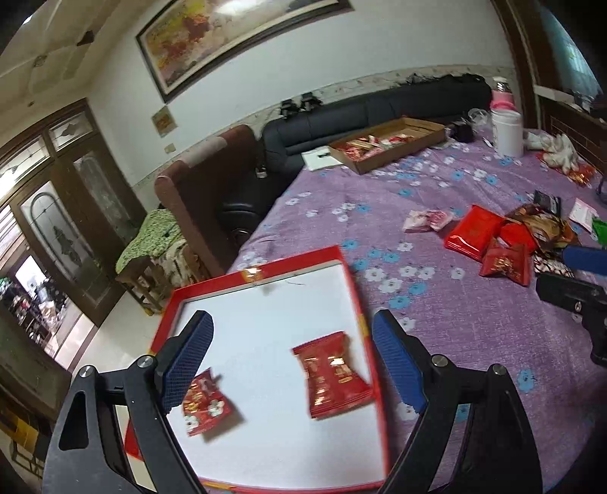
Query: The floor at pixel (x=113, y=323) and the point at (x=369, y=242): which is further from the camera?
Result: The floor at pixel (x=113, y=323)
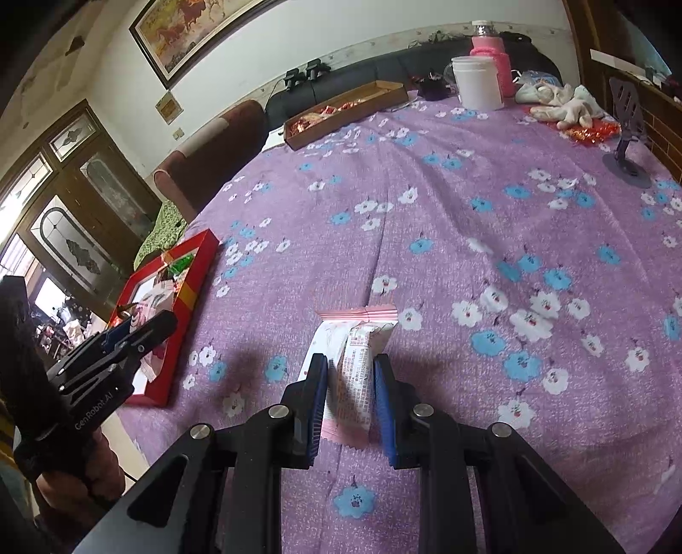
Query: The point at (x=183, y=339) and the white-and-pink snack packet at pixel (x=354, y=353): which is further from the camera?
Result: The point at (x=183, y=339)
